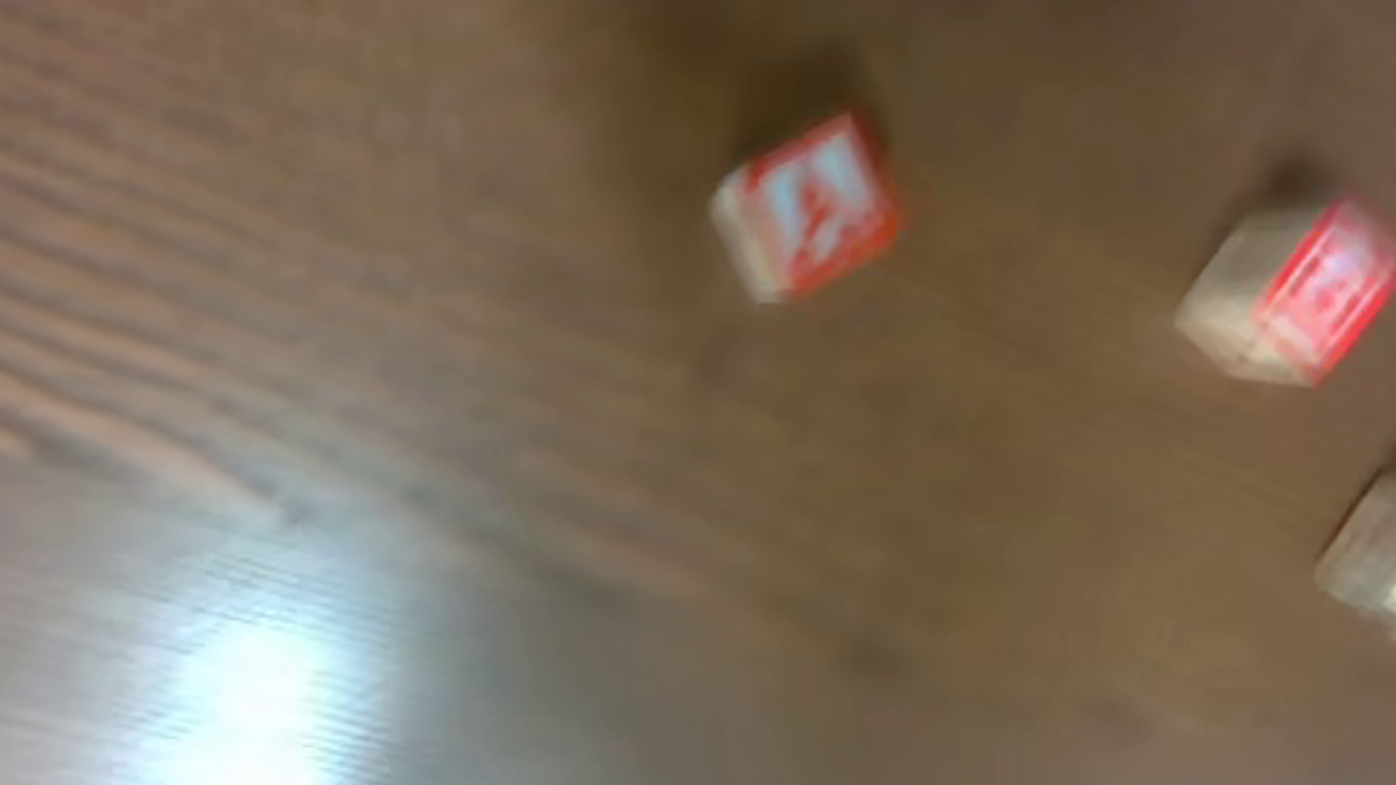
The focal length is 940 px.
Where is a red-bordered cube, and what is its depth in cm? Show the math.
Pixel: (803, 212)
Endpoints: (776, 151), (841, 273)
Apparent span = √((841 - 776)² + (273 - 151)²) = 138 px
Physical span ≈ 3.2 cm
Distance from the camera = focal length × physical span / apparent span = 940 × 3.2 / 138 = 21.8 cm
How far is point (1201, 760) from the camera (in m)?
0.303
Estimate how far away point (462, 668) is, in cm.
26.0
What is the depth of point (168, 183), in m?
0.223
